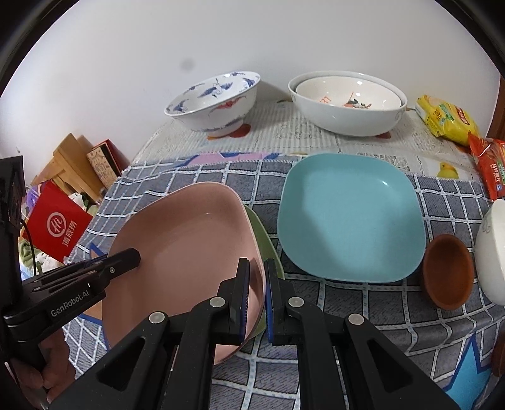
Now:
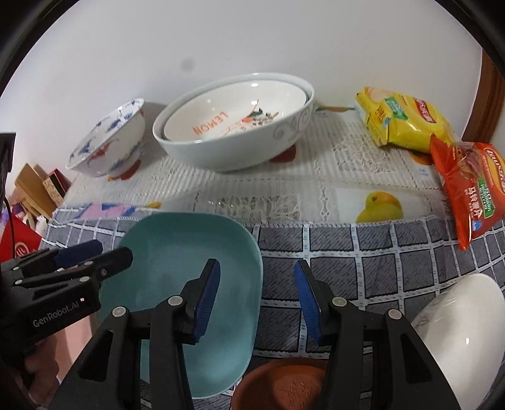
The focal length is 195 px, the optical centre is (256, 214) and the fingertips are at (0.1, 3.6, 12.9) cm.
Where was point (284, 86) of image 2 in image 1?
[380, 88]
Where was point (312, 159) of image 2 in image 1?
[401, 139]
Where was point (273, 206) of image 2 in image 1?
[394, 161]
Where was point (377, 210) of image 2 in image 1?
[446, 172]
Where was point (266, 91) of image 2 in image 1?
[365, 89]
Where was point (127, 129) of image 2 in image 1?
[251, 92]
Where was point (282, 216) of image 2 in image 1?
[401, 168]
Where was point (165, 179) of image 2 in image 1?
[293, 138]
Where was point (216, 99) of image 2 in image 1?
[328, 83]
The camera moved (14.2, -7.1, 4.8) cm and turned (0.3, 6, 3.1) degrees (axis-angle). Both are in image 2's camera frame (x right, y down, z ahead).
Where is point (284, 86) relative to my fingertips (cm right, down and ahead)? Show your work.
Same point in image 1: (380, 88)
Lens distortion: too large to triangulate
Depth ≈ 22.4 cm
Right of the camera ≈ 3.8 cm
Down from the camera ≈ -17.7 cm
Offset = (right, down, depth) − fingertips = (3.8, -17.7, 22.4) − (0.1, 3.6, 12.9) = (3.7, -21.3, 9.5) cm
Would the fingertips close on that exact spot? no
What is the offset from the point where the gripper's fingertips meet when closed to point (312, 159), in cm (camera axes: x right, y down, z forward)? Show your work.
Same point in image 1: (401, 139)
Lens distortion: too large to triangulate
Depth ≈ 21.1 cm
Right of the camera ≈ 6.5 cm
Down from the camera ≈ -6.4 cm
Offset = (right, down, depth) − fingertips = (6.5, -6.4, 21.1) − (0.1, 3.6, 12.9) = (6.4, -10.0, 8.2) cm
Would the fingertips close on that exact spot? no
